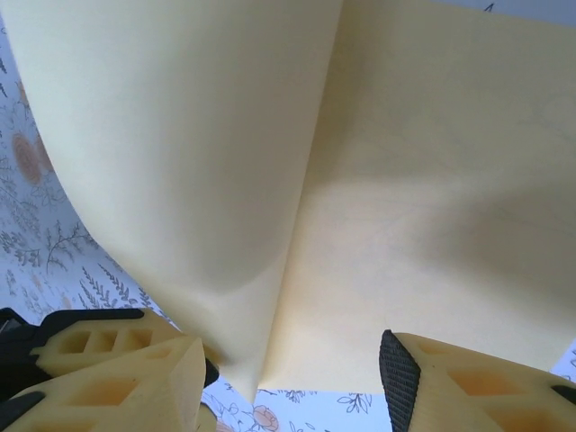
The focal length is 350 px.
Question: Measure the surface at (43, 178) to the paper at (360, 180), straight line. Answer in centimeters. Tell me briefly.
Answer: From the surface at (43, 178) to the paper at (360, 180) it is 25.1 cm.

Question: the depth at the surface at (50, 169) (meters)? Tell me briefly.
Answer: From where the picture was taken, the surface at (50, 169) is about 0.246 m away.

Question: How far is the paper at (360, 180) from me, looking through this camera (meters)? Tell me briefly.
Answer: The distance between the lens and the paper at (360, 180) is 0.117 m.

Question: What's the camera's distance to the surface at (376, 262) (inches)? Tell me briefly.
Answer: The range from the camera to the surface at (376, 262) is 4.8 in.

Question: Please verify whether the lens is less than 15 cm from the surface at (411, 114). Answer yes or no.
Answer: yes

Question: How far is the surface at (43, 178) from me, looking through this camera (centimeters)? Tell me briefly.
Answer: The surface at (43, 178) is at a depth of 25.8 cm.

